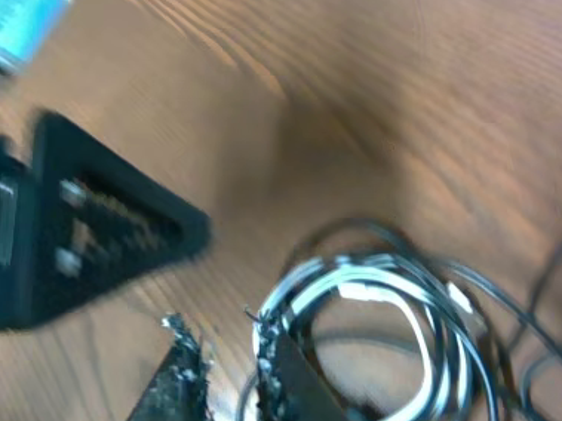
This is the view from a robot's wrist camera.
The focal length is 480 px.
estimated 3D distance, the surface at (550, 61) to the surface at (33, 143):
32 cm
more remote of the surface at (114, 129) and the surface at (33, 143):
The surface at (114, 129)
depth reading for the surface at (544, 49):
33 cm
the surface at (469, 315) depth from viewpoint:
29 cm
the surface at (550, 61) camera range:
33 cm
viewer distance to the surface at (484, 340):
28 cm
